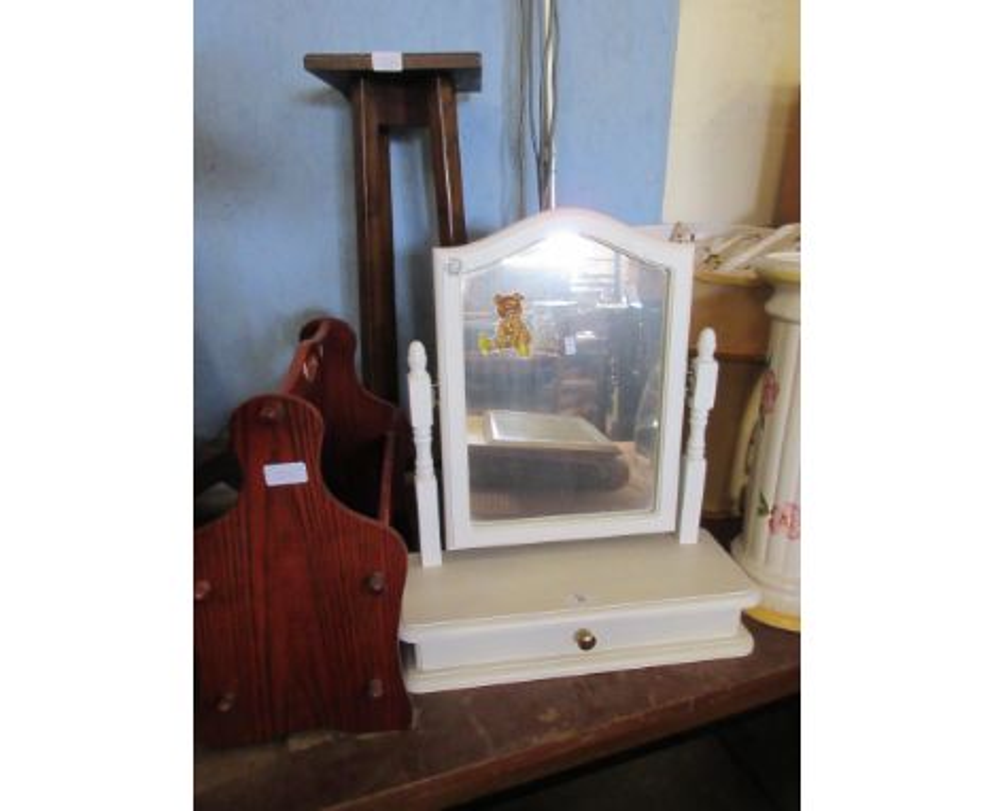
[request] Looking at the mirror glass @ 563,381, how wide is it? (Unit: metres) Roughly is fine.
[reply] Approximately 0.25 metres.
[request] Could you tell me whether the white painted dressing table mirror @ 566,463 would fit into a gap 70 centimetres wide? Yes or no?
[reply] yes
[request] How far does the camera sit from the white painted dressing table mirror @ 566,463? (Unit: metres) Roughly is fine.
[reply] The camera is 0.88 metres from the white painted dressing table mirror @ 566,463.
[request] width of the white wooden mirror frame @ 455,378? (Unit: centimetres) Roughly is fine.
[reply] It's about 33 centimetres across.
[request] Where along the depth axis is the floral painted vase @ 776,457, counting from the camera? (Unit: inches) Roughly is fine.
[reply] The depth is 35 inches.
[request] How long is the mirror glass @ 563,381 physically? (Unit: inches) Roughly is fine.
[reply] Approximately 14 inches.
